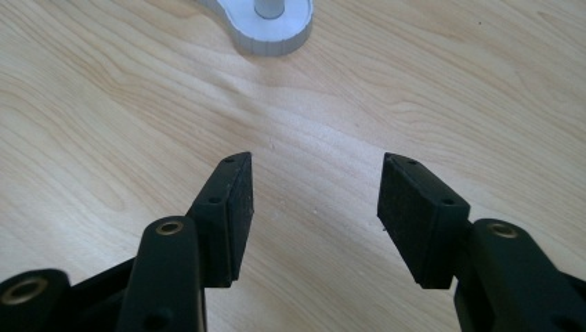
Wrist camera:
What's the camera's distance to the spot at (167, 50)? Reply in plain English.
Around 19.8 cm.

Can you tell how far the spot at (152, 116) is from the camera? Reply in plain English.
That's 18.4 cm.

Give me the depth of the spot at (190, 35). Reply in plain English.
Approximately 20.2 cm.

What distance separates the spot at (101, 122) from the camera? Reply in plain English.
18.1 cm, roughly.

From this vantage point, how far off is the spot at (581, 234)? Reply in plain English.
Estimated at 18.6 cm.

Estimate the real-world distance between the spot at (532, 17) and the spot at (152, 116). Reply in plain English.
Roughly 28.9 cm.

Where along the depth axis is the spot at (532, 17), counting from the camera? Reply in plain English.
The depth is 23.2 cm.

